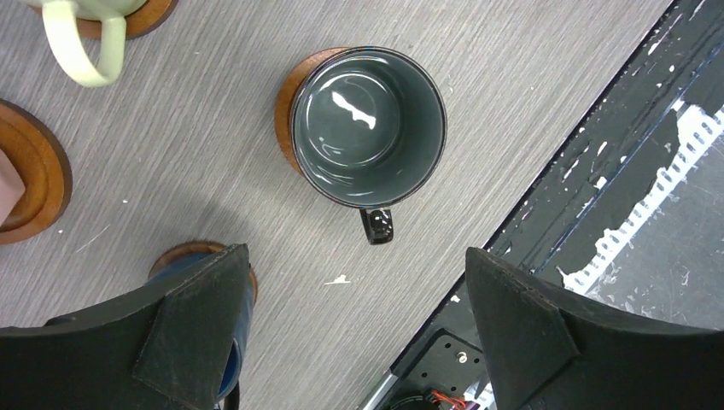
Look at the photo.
Please report the distance between the lens and the point at x=566, y=70. Answer in meters.
Answer:
0.314
What's nearer the camera in this picture, the point at x=335, y=311 or the point at x=563, y=320?
Answer:
point at x=563, y=320
Distance from camera to the point at x=565, y=149: does it exceed 0.8 metres? Yes or no?
Answer:
no
Is the point at x=429, y=221 less than 0.67 metres out from the lens? Yes or no?
Answer:
yes
Estimate the distance from the camera to the point at x=20, y=255. Answer in meters.
Answer:
0.289
Give me the depth of the point at x=438, y=222. Answer in meters.
Answer:
0.338
